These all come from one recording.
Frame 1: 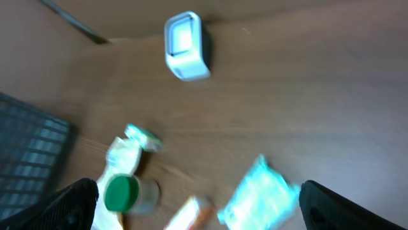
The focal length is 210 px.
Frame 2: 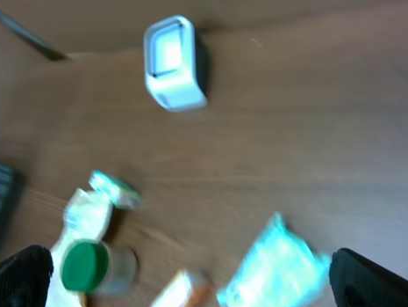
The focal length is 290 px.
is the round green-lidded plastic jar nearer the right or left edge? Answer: Left.
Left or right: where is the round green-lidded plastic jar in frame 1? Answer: Left.
